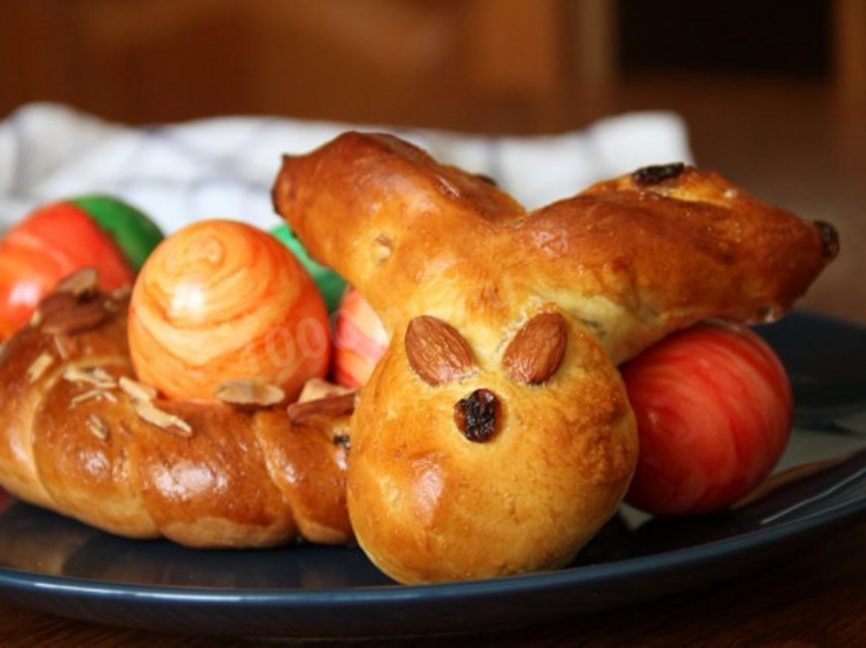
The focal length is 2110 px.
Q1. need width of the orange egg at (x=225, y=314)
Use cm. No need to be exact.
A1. Close to 4 cm.

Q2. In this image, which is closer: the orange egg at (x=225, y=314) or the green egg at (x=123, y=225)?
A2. The orange egg is nearer.

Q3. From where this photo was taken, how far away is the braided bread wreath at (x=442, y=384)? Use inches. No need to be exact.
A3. Somewhere near 17 in.

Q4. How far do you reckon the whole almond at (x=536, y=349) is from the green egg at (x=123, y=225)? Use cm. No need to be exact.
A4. ~21 cm

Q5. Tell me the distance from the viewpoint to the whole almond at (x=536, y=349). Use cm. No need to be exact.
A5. The camera is 42 cm from the whole almond at (x=536, y=349).

